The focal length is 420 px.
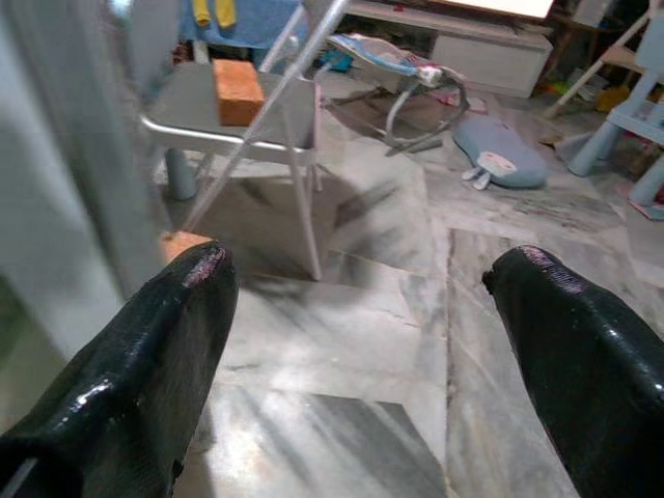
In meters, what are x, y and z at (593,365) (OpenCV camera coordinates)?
(0.042, 0.019, 0.067)

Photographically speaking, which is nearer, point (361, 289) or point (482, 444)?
point (482, 444)

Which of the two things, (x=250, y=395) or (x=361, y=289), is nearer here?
(x=250, y=395)

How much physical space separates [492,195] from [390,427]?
987 mm

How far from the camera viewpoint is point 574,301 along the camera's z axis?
0.08 m

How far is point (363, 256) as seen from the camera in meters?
1.23

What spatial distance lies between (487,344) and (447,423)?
249 millimetres

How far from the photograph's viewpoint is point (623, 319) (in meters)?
0.07

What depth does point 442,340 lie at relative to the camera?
104.8cm

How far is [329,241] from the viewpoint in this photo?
1261 millimetres

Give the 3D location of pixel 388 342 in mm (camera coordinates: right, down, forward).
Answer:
(137, 238, 1023)

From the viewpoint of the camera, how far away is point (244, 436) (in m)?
0.83

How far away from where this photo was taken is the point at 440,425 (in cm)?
89.4

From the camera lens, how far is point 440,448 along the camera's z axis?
2.818ft

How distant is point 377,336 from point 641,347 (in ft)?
3.27

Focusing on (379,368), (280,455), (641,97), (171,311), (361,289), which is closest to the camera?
(171,311)

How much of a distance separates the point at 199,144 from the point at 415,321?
0.66 meters
